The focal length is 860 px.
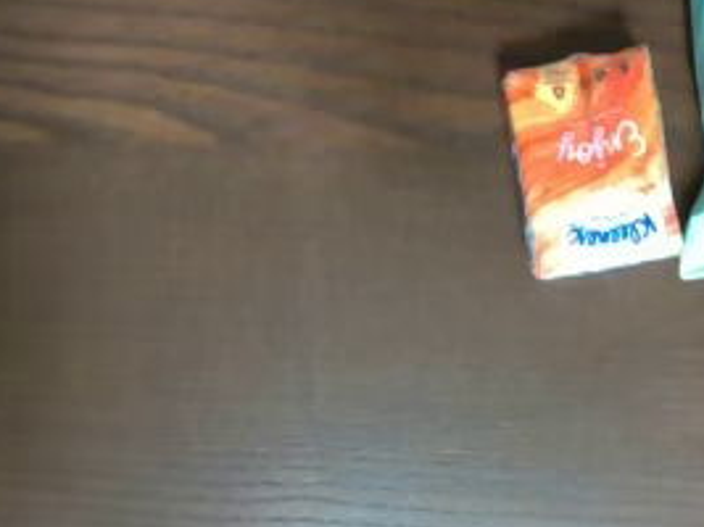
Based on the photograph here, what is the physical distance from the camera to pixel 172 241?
1.103ft

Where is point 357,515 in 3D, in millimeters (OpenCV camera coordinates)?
(2, 95, 322)

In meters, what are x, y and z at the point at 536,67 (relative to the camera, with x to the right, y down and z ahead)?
(0.070, -0.074, 0.322)

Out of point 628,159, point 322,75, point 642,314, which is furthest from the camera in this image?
point 322,75

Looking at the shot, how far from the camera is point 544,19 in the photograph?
1.060 ft

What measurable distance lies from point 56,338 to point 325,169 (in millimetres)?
118

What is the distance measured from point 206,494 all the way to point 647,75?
0.22 m

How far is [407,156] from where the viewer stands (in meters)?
0.33

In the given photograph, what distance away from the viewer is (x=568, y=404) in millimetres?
314

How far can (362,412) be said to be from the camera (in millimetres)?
324

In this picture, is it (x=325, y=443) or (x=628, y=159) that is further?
(x=325, y=443)

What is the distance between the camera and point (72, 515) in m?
0.34

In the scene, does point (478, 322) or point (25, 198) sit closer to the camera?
point (478, 322)

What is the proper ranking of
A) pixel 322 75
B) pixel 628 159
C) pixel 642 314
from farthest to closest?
1. pixel 322 75
2. pixel 642 314
3. pixel 628 159

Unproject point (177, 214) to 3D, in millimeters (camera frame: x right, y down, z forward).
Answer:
(-63, -17, 337)

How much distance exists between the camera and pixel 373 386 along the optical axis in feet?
1.06

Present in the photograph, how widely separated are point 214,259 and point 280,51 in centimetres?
8.1

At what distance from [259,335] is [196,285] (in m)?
0.03

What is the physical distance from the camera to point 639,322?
1.025 ft

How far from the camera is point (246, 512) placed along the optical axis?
0.33 meters

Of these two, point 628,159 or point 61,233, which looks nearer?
point 628,159

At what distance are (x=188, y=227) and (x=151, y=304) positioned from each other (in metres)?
0.03

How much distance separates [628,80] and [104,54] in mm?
193
